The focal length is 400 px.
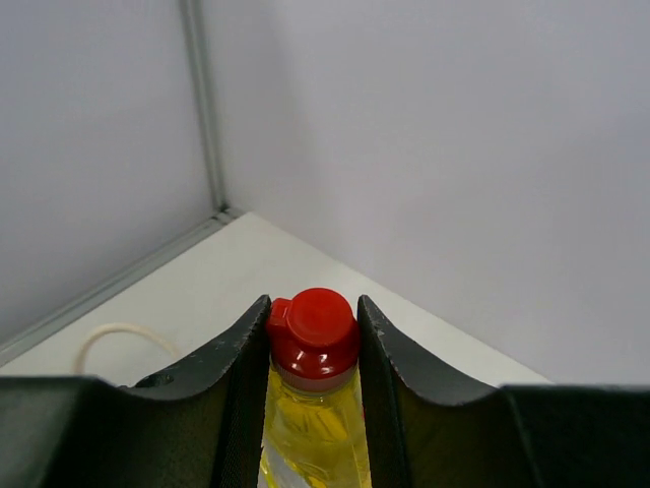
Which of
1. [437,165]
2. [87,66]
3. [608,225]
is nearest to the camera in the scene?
[608,225]

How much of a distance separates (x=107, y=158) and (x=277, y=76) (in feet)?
1.069

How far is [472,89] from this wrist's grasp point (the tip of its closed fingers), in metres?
0.415

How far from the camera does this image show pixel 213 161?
2.808 ft

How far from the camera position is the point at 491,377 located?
622mm

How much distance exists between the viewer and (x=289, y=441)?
14.4 cm

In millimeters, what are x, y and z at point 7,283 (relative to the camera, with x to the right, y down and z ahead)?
(-519, 58, 643)

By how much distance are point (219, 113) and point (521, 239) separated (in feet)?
1.935

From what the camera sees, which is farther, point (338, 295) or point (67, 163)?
point (67, 163)

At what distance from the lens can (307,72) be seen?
598 mm

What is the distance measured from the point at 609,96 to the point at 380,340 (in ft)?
1.400

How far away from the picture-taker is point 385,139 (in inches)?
22.66

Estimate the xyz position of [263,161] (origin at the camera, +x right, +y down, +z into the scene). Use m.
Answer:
(-0.120, -0.168, 0.775)

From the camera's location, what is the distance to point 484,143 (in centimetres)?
48.8

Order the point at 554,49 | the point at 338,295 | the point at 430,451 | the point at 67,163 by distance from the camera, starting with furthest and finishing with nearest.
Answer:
the point at 67,163
the point at 554,49
the point at 338,295
the point at 430,451

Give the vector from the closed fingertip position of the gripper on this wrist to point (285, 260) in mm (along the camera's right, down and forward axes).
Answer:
(-74, 6, 641)

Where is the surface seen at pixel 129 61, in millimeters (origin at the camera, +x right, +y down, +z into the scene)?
(-316, -300, 636)

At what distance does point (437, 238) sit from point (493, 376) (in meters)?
0.237

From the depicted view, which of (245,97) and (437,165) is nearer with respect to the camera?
(437,165)

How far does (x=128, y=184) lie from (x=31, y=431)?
31.30 inches

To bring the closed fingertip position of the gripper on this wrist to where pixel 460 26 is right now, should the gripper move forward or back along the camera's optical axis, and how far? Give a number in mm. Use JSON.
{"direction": "forward", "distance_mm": 286}

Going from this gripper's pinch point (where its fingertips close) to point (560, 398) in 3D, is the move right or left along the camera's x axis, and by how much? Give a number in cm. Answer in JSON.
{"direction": "right", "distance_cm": 2.4}

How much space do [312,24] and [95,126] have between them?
15.14 inches

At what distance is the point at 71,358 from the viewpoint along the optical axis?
60.6 centimetres

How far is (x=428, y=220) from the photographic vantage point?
604mm

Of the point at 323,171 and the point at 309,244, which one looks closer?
the point at 323,171

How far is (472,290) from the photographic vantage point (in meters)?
0.621
